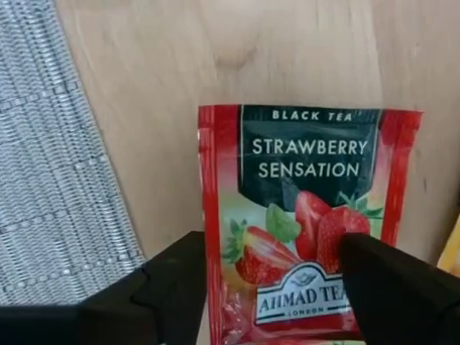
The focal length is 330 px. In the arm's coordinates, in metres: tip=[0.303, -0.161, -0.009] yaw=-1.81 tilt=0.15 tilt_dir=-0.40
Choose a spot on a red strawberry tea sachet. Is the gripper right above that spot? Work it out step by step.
Red strawberry tea sachet: pixel (305, 164)
Going straight down, the gripper lands at: (273, 239)
Gap right in the picture ≈ 0.007 m
Gap up in the picture ≈ 0.026 m
Picture right, in the arm's axes = (cos(yaw), sin(yaw)) = (cos(-1.81), sin(-1.81)) = (-0.237, -0.972)
Picture up, in the arm's axes = (-sin(yaw), cos(yaw)) = (0.972, -0.237)
Move = gap right × picture right + gap up × picture up = 0.007 × (-0.237, -0.972) + 0.026 × (0.972, -0.237) = (0.024, -0.013) m
New position = tip + move = (0.303, -0.161) + (0.024, -0.013) = (0.327, -0.174) m
Length of the move = √(0.024² + (-0.013)²) = 0.027 m
Lined up (within 0.02 m)? 0.027 ≥ 0.02, so no
